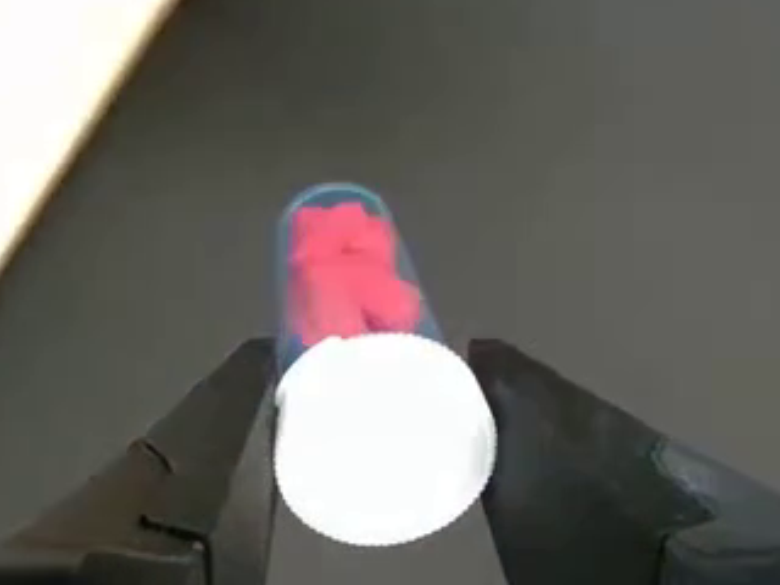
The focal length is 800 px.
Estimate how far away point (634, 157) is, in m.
0.201
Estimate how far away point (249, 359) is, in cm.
9.9
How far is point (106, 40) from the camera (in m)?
0.148
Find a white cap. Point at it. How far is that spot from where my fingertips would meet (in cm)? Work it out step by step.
Where the fingertips would meet: pixel (391, 388), depth ≈ 10.9 cm
White cap: pixel (383, 447), depth ≈ 8.7 cm
Forward = object depth - fingertip depth = 8.7 - 10.9 = -2.2 cm
Right of the fingertips ≈ -0.3 cm
Down from the fingertips ≈ 0.3 cm
Straight-line distance = √(forward² + right² + down²) = √((-2.2)² + (-0.3)² + 0.3²) = 2.2 cm
